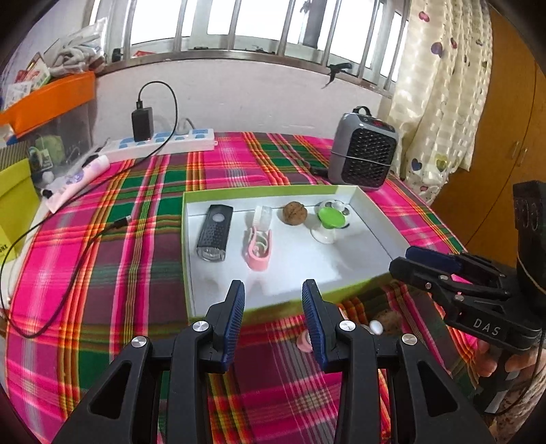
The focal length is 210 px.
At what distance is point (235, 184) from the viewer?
0.996 feet

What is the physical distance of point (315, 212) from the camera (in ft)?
0.919

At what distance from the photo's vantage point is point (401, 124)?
575 mm

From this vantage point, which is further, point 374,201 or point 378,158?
point 374,201

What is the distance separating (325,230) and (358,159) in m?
0.146

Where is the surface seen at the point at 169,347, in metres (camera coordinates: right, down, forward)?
(-0.041, 0.046, 0.067)

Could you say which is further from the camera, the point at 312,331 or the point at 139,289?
the point at 139,289

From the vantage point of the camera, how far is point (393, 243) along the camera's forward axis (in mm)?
236

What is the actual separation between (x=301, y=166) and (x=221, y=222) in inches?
9.35

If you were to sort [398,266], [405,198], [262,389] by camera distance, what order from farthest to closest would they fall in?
1. [405,198]
2. [398,266]
3. [262,389]

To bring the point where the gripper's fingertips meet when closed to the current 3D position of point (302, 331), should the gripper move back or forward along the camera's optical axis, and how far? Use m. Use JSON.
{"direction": "forward", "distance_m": 0.032}

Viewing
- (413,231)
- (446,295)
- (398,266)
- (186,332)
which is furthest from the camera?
(413,231)

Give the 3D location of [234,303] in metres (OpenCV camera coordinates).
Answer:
(-0.019, 0.034, 0.096)

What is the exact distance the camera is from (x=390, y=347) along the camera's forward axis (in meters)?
0.065

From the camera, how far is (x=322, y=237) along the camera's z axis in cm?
24.7

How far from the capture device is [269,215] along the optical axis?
22.8 cm

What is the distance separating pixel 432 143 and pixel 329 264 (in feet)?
2.386

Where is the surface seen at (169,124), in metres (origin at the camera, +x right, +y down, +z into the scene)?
(-0.277, -0.290, 0.462)

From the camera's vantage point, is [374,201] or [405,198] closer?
[374,201]

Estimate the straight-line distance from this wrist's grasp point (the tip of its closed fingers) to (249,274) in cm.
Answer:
6.9

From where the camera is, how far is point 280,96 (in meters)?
0.504

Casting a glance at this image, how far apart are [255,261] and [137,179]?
25.3 cm

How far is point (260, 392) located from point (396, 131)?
39.5 centimetres

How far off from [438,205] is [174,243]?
1167 millimetres

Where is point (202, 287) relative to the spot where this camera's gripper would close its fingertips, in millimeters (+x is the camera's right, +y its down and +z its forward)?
(-62, 14, 45)

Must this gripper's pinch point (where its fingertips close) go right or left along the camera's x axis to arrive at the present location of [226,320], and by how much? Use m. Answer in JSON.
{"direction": "left", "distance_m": 0.019}

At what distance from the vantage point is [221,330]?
2.97 inches
